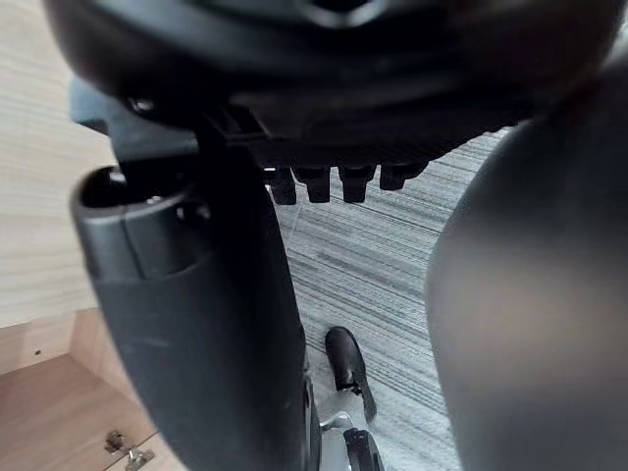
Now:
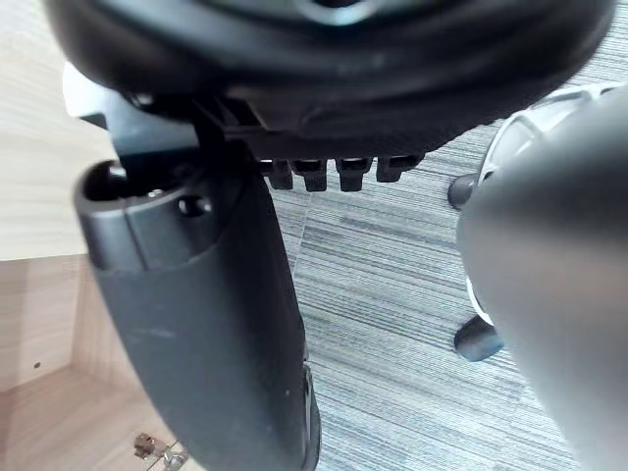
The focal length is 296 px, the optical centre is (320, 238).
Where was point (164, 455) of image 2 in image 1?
[129, 453]
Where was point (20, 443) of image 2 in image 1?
[10, 420]
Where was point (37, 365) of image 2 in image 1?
[38, 352]
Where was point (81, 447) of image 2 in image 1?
[60, 433]
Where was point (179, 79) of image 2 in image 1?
on the gripper
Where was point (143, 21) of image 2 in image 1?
on the gripper
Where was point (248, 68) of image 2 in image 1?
on the gripper
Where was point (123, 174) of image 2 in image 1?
on the gripper
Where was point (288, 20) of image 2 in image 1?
on the gripper
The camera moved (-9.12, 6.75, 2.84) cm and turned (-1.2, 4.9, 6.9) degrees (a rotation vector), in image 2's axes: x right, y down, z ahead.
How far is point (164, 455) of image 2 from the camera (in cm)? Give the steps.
Same point in image 1: (129, 453)
Lens distortion: small
Corrected for the turn = (129, 453) rotated by (1.2, -4.9, -6.9) degrees = (123, 479)
Shift in x = 123 − 164 = -41 px
Pixels from centre = 123 − 320 = -197 px
Depth = (focal length × move right − pixels from centre × move ahead) ÷ shift = (296 × (-9.12) − (-197) × 2.84) ÷ (-41) = (-2699.52 − (-559.48)) ÷ (-41) = -2140.04 ÷ (-41) = 52.2 cm
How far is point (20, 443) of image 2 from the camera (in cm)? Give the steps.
Same point in image 1: (10, 420)
Lens distortion: too large to triangulate
Depth by eye ≈ 44.8 cm
